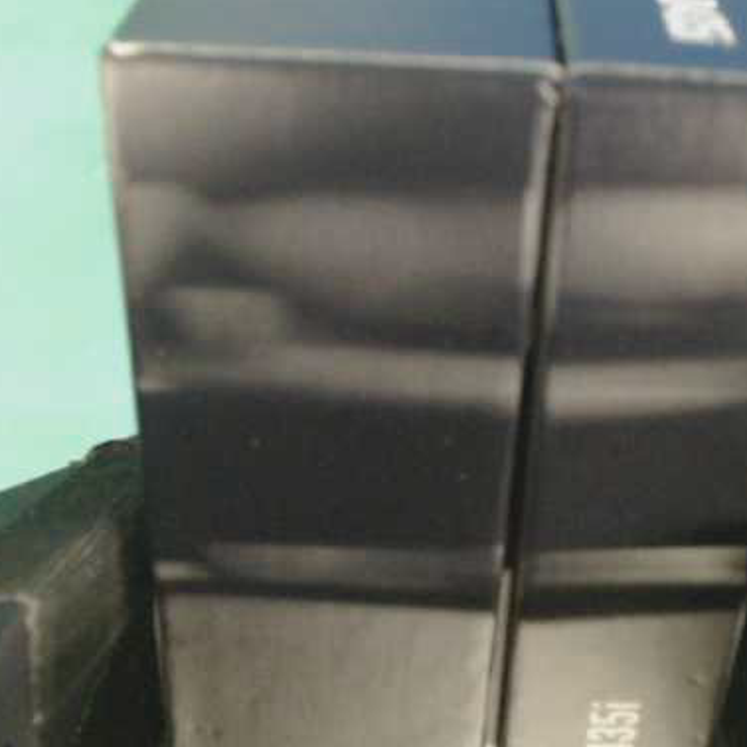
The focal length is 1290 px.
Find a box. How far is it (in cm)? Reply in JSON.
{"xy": [331, 93], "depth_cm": 8.6}
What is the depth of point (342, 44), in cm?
8.6
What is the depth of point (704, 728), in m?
0.124
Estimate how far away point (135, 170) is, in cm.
8.9
